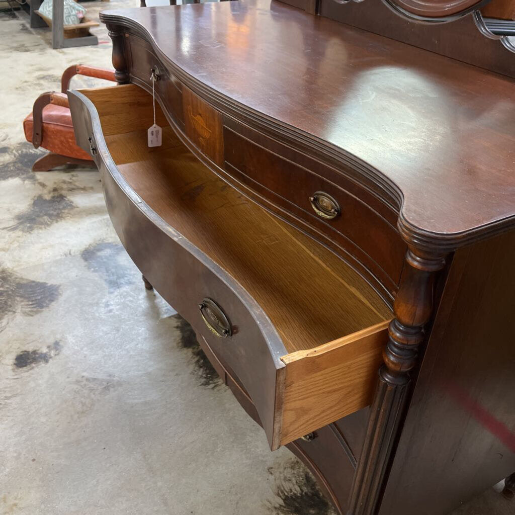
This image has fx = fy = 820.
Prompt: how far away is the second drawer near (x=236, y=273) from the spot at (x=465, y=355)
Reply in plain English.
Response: The Euclidean distance from the spot at (x=465, y=355) to the second drawer near (x=236, y=273) measures 0.54 meters.

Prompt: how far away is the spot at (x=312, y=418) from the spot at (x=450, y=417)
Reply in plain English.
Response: The Euclidean distance from the spot at (x=450, y=417) to the spot at (x=312, y=418) measures 0.28 meters.

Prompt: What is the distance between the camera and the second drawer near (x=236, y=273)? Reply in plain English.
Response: From the look of it, the second drawer near (x=236, y=273) is 1.74 meters from the camera.

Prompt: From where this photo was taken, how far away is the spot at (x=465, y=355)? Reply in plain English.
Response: The image puts the spot at (x=465, y=355) at a depth of 1.41 meters.

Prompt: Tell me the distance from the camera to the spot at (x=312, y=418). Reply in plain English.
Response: The spot at (x=312, y=418) lies at roughly 1.37 meters from the camera.

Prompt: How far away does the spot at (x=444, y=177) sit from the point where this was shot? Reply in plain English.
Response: The camera depth at the spot at (x=444, y=177) is 1.32 meters.

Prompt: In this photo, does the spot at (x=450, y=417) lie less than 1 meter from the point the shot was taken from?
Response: no

